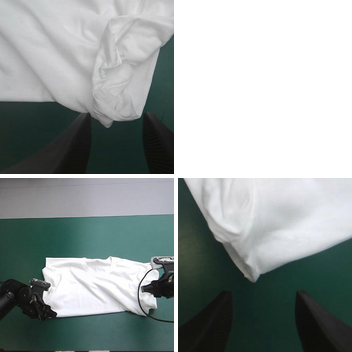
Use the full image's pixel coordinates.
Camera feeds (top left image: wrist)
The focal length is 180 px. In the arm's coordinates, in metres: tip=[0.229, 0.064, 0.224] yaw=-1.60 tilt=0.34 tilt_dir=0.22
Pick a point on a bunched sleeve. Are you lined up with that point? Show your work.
Bunched sleeve: pixel (117, 90)
Spot straight below the gripper: (122, 98)
Offset right in the image ≈ -0.006 m
Offset up in the image ≈ 0.011 m
Image right, in the arm's axes = (cos(yaw), sin(yaw)) = (cos(-1.60), sin(-1.60)) = (-0.029, -1.000)
Image up, in the arm's axes = (-sin(yaw), cos(yaw)) = (1.000, -0.029)
Move = offset right × image right + offset up × image up = -0.006 × (-0.029, -1.000) + 0.011 × (1.000, -0.029) = (0.011, 0.006) m
New position = tip + move = (0.229, 0.064) + (0.011, 0.006) = (0.240, 0.070) m
Distance to move = √(0.011² + 0.006²) = 0.013 m
Lined up (within 0.02 m)? 0.013 < 0.02, so yes
